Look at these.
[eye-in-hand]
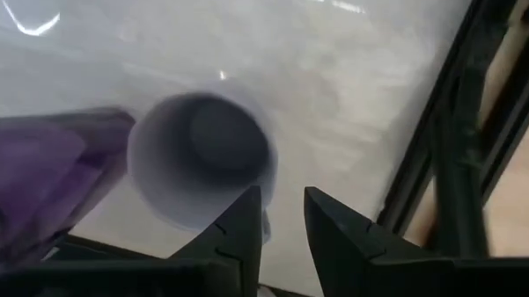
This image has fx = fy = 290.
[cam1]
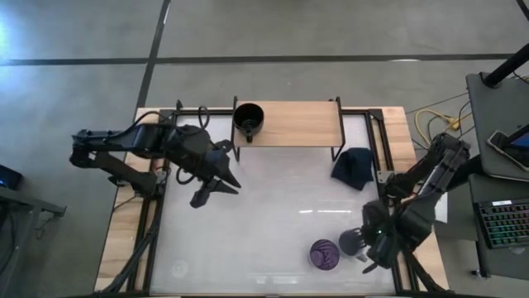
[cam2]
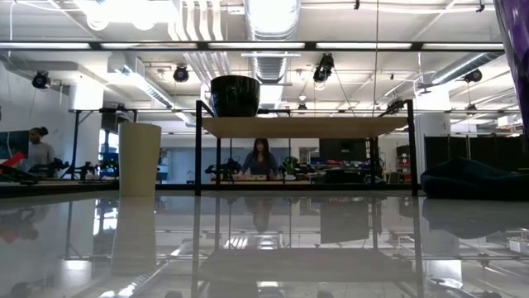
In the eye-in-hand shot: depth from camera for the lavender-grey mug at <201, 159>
26.2 centimeters.

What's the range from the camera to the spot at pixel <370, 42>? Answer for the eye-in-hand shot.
22.9 centimeters.

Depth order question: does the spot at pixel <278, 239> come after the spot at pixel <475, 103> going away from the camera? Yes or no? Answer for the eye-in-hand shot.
Yes.

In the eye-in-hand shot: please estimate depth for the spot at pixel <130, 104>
25.2 centimeters.

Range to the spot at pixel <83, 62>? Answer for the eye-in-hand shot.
24.3 centimeters.

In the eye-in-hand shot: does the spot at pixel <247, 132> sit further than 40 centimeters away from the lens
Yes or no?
No.

